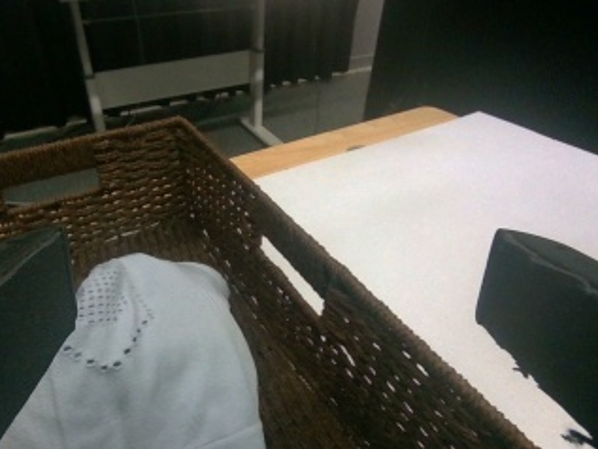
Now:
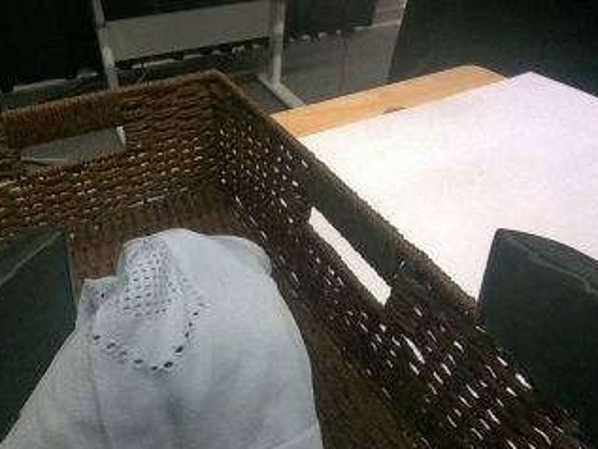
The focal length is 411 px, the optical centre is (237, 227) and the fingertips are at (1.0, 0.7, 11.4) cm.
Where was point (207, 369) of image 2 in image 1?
[153, 369]
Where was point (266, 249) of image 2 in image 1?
[228, 276]
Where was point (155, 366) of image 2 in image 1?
[105, 366]
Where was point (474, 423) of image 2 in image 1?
[396, 417]
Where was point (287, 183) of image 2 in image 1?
[241, 214]
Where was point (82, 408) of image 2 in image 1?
[41, 404]
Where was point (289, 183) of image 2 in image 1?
[242, 214]
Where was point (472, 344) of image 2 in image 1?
[384, 342]
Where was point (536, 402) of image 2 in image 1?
[432, 387]
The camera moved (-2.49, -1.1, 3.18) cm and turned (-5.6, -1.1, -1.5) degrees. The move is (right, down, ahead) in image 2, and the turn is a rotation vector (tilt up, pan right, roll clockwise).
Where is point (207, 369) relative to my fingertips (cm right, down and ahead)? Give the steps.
Match in image 1: (153, 369)
Lens distortion: small
Without the rotation = (153, 369) rotated by (5.6, 1.1, 1.5) degrees = (160, 323)
Parallax in x = 160 − 207 = -47 px
Pixels from centre = 160 − 237 = -77 px
Depth = (focal length × move right − pixels from centre × move ahead) ÷ parallax = (411 × (-2.49) − (-77) × 3.18) ÷ (-47) = (-1023.39 − (-244.86)) ÷ (-47) = -778.53 ÷ (-47) = 16.6 cm
Right of the camera = (x − centre x) × depth ÷ focal length = (207 − 237) × 16.6 ÷ 411 = -1.2 cm
Down from the camera = (y − centre y) × depth ÷ focal length = (369 − 227) × 16.6 ÷ 411 = 5.7 cm
Offset = (right, down, depth) − fingertips = (-1.2, 5.7, 16.6) − (1.0, 0.7, 11.4) = (-2.2, 5.0, 5.2) cm
Between the fingers? no
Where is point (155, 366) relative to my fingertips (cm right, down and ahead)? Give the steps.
Match in image 1: (105, 366)
Lens distortion: small
Without the rotation = (105, 366) rotated by (5.6, 1.1, 1.5) degrees = (114, 319)
Parallax in y = 319 − 366 = -47 px
Pixels from centre = 319 − 227 = 92 px
Depth = (focal length × move down − pixels from centre × move ahead) ÷ parallax = (411 × (-1.1) − 92 × 3.18) ÷ (-47) = (-452.1 − 292.56) ÷ (-47) = -744.66 ÷ (-47) = 15.8 cm
Right of the camera = (x − centre x) × depth ÷ focal length = (155 − 237) × 15.8 ÷ 411 = -3.2 cm
Down from the camera = (y − centre y) × depth ÷ focal length = (366 − 227) × 15.8 ÷ 411 = 5.3 cm
Offset = (right, down, depth) − fingertips = (-3.2, 5.3, 15.8) − (1.0, 0.7, 11.4) = (-4.2, 4.6, 4.4) cm
Between the fingers? no
